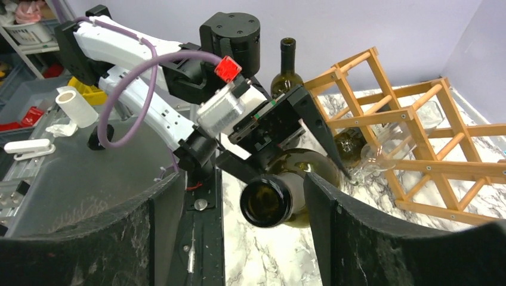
Someone sees this photo directly on a screen. Which half, left or right, should they look at to find the part of the wooden wine rack at (484,173)?
Right.
Would the horizontal pixel coordinate of the centre be larger than that of the wooden wine rack at (484,173)?
No.
